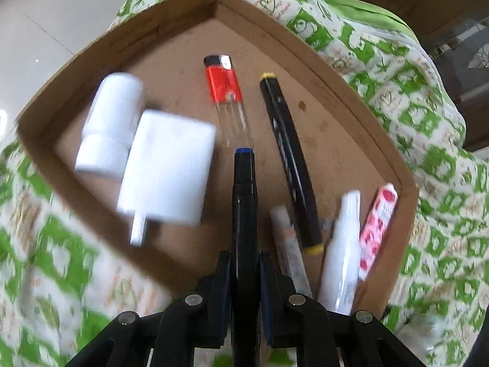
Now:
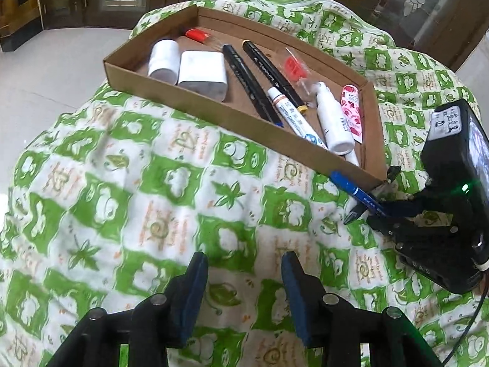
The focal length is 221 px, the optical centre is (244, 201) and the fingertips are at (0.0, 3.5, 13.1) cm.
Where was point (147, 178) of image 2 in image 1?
[82, 342]
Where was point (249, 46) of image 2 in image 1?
[271, 91]
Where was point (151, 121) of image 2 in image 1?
[81, 250]
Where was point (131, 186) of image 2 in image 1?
[67, 349]
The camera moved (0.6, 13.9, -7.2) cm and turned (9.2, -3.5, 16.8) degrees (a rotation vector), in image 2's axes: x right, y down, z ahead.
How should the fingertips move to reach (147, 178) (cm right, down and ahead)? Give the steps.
Same point in image 1: (82, 342)
Lens distortion: too large to triangulate
Depth ≈ 14.7 cm
Right of the camera ≈ -6.9 cm
Down from the camera ≈ -1.6 cm
Offset = (right, down, depth) - fingertips = (-6.9, -1.6, 14.7) - (0.0, 3.5, 13.1) = (-6.9, -5.1, 1.6) cm
Is that point where the fingertips would close? no
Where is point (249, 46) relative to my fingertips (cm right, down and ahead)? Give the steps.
Same point in image 1: (271, 91)
Lens distortion: too large to triangulate
Depth ≈ 24.1 cm
Right of the camera ≈ 0.8 cm
Down from the camera ≈ -20.5 cm
Offset = (right, down, depth) - fingertips = (0.8, -20.5, 24.1) - (0.0, 3.5, 13.1) = (0.8, -24.0, 11.0) cm
Is that point where the fingertips would close? no
